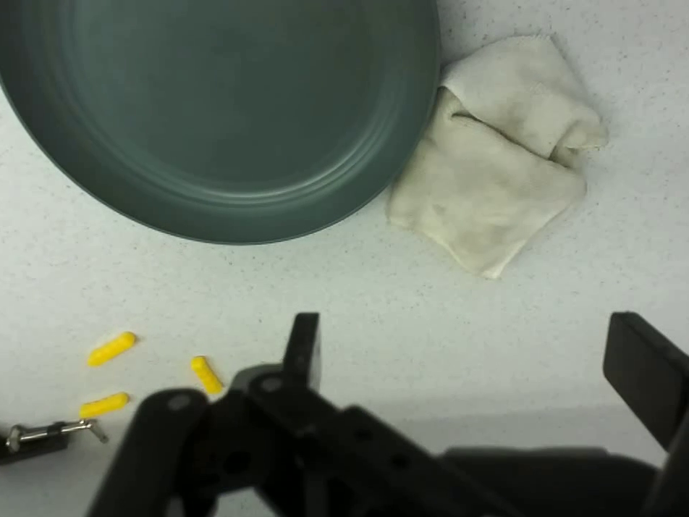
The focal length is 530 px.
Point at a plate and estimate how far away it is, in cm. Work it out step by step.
Position in the image: (220, 95)
Edge pixels: (21, 122), (428, 122)
Apparent size = 428 - 21 = 407 px
Physical size ≈ 25.7 cm
Distance from the camera = focal length × physical size / apparent size = 530 × 25.7 / 407 = 33.5 cm
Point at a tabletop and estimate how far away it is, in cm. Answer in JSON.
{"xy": [357, 290], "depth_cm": 48.6}
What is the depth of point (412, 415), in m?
0.637
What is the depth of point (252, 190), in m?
0.393
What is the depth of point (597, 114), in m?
0.369
